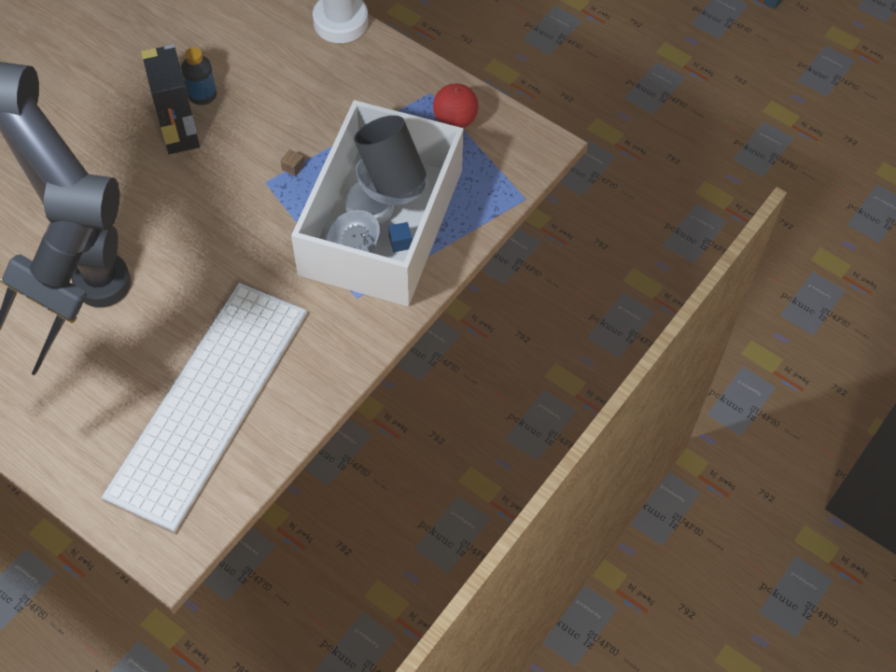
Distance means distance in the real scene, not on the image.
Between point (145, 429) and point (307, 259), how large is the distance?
38.6 cm

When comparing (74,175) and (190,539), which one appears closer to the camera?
(74,175)

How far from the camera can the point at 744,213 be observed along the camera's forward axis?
3356mm

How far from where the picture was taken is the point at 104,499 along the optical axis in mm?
2033

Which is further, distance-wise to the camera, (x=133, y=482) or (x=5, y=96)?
(x=133, y=482)

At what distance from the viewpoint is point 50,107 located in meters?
2.429

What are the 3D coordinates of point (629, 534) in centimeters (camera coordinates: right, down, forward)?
(40.3, 44.0, 291.9)

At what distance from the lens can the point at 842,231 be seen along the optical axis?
3.331 meters

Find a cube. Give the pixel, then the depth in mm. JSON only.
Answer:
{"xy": [292, 162], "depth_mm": 2333}

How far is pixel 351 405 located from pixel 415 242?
0.285 m

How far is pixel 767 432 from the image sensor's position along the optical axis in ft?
9.998

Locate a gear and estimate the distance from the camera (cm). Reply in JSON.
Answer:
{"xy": [354, 236], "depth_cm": 226.2}

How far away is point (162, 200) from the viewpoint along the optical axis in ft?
7.636

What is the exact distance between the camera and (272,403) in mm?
2129

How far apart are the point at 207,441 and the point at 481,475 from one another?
1.026m

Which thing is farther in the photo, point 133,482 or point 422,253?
point 422,253

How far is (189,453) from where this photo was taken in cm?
206.9

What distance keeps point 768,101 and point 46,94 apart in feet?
6.420

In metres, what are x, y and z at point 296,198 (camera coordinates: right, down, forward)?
(-0.269, -0.244, 2.331)
